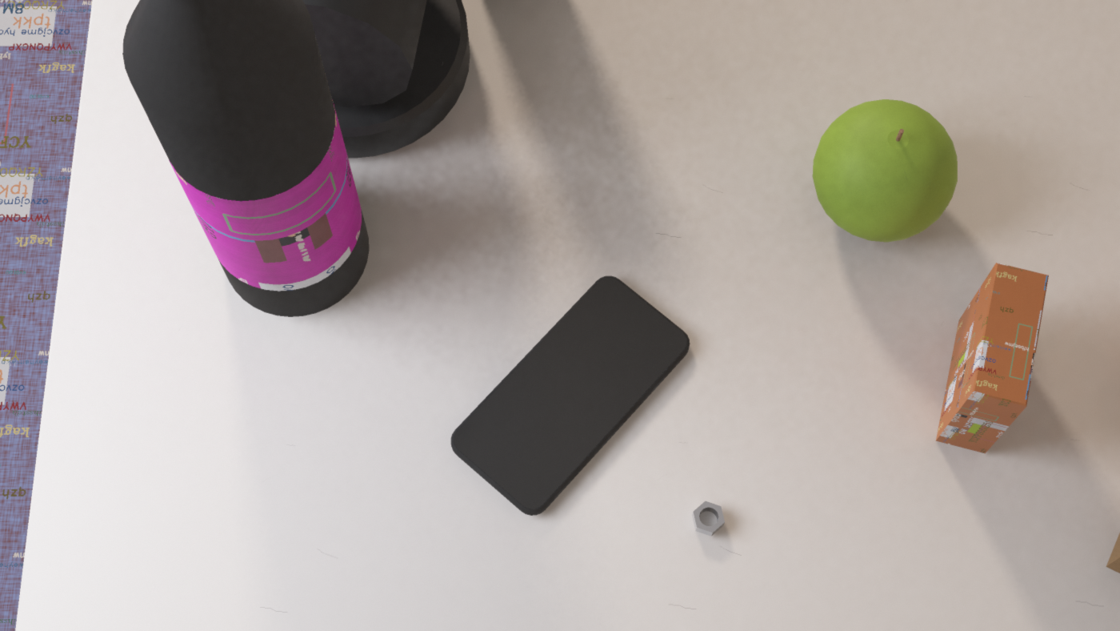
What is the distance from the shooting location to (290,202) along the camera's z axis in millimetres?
790

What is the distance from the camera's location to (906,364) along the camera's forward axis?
0.910m

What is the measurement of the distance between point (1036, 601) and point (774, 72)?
0.358m

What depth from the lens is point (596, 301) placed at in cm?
91.5

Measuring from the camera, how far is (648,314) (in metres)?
0.912

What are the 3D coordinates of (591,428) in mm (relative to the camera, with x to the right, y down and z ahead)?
(18, 64, 886)

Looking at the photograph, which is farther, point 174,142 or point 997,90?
point 997,90

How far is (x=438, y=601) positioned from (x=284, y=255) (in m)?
0.207

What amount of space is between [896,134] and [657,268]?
6.31 inches

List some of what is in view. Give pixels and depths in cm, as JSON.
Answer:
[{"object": "nut", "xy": [713, 509], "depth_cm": 87.0}]

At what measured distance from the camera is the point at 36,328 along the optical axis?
1.784m

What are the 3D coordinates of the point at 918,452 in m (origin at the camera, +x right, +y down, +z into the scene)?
(0.205, 0.078, 0.890)

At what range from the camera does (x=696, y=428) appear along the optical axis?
0.895 m

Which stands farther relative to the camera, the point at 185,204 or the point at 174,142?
the point at 185,204

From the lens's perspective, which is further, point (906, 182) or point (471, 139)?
point (471, 139)

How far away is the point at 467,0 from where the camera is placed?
100.2 centimetres

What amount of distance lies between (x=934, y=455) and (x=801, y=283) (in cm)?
12.7

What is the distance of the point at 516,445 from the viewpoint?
0.882 meters
